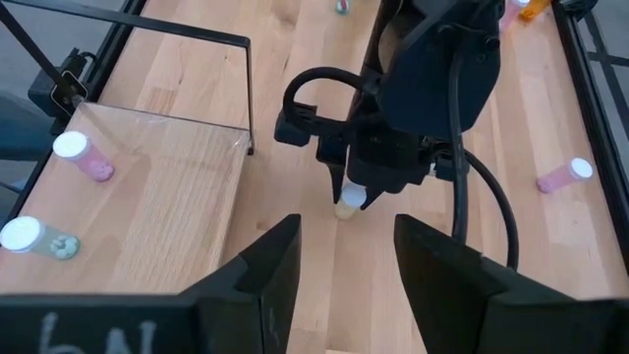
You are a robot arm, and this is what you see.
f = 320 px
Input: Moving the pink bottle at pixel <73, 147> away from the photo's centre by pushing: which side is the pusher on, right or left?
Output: Right
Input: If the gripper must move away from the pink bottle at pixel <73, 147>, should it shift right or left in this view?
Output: Right
